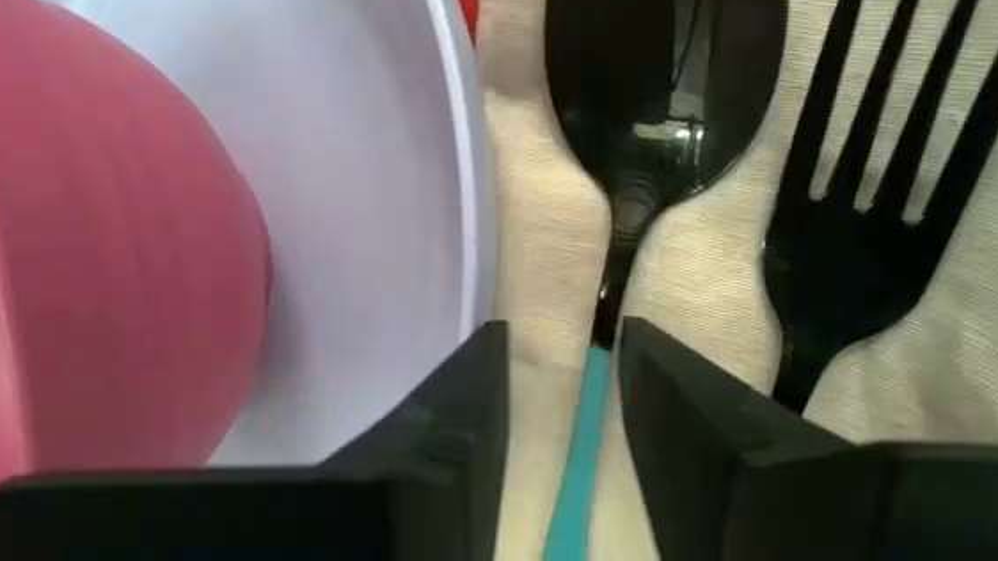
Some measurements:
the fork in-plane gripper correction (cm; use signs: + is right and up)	4.8, 1.9
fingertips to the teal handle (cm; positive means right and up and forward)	0.3, -4.8, 0.0
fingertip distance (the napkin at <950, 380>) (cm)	6.2
